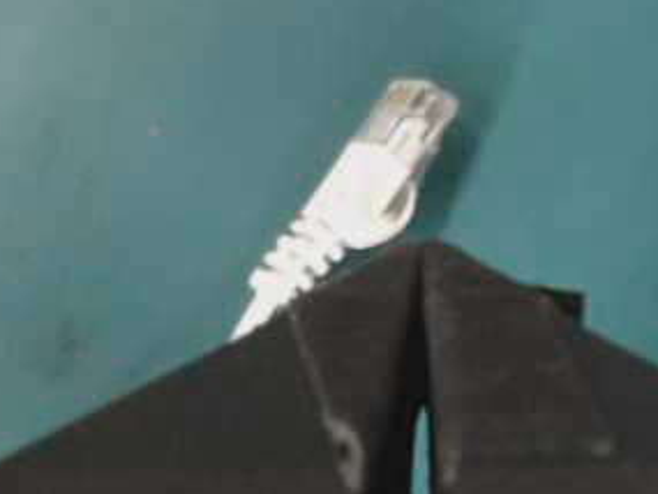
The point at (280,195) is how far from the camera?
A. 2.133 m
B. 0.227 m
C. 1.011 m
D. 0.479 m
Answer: B.
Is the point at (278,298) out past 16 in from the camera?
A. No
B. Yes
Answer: A.
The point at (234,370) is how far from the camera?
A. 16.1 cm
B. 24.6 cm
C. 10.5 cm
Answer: C.
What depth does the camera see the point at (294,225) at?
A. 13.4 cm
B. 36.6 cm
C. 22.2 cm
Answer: C.
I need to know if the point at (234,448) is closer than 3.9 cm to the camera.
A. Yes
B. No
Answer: B.
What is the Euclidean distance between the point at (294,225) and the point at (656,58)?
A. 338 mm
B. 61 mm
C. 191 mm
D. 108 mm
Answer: B.
